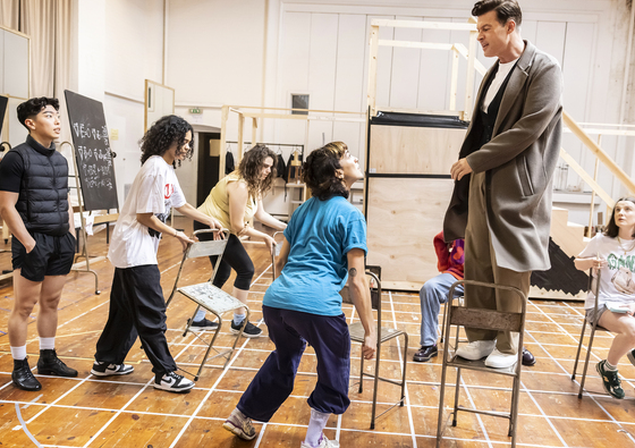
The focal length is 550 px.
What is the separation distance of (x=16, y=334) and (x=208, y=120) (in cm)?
827

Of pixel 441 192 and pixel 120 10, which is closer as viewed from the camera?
pixel 441 192

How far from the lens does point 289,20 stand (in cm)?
1057

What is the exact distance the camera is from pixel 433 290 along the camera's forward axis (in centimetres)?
358

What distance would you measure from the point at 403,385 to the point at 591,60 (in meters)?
9.34

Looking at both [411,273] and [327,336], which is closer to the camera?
[327,336]

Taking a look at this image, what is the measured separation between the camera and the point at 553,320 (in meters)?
4.80

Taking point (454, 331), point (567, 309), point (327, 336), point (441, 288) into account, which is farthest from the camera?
point (567, 309)

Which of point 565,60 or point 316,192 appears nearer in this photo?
point 316,192

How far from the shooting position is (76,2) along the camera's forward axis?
787 cm

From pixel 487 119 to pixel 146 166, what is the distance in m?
1.70

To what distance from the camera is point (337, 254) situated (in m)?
2.26

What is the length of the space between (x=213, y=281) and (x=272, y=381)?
1.69 m

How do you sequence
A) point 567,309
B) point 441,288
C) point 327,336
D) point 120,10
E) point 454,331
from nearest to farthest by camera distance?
point 327,336 → point 441,288 → point 454,331 → point 567,309 → point 120,10

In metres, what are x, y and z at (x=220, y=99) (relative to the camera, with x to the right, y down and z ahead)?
(-1.85, -2.39, 10.68)

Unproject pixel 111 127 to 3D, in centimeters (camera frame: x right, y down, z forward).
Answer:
(-314, -147, 857)

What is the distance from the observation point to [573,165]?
17.2 ft

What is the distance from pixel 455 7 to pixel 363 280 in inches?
369

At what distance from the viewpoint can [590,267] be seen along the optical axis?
10.3 feet

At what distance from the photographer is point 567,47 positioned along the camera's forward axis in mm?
10012

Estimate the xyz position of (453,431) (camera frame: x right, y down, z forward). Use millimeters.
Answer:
(666, 1019, 2642)

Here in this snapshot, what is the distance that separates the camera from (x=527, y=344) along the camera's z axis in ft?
13.3

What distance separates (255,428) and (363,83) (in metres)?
8.78
